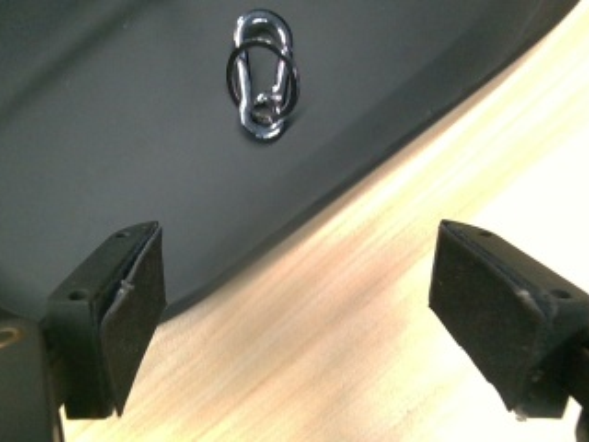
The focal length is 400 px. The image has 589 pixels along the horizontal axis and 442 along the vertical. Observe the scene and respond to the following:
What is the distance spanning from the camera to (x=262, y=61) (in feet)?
0.520

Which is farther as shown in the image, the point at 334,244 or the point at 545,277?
the point at 334,244

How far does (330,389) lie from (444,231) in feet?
0.299

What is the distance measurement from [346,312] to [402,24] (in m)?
0.118

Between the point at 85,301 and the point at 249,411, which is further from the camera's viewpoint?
the point at 249,411

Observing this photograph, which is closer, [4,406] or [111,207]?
[4,406]

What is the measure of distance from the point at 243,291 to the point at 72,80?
0.352 feet

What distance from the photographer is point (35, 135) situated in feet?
0.485

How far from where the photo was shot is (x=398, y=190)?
0.535ft

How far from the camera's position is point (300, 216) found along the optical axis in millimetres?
158

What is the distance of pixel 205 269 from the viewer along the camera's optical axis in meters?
0.154

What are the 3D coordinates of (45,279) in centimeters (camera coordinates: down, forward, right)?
(2.3, 14.7, -9.7)

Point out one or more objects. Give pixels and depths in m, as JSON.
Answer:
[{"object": "black tray", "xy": [56, 166], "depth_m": 0.149}, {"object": "silver carabiner", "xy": [265, 76], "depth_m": 0.159}]

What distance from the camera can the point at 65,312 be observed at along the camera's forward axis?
0.205ft

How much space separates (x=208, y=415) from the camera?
153 millimetres

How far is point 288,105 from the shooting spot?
0.522 feet

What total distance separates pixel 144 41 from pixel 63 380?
0.134m

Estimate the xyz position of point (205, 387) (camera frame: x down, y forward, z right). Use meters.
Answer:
(0.065, 0.153, -0.035)
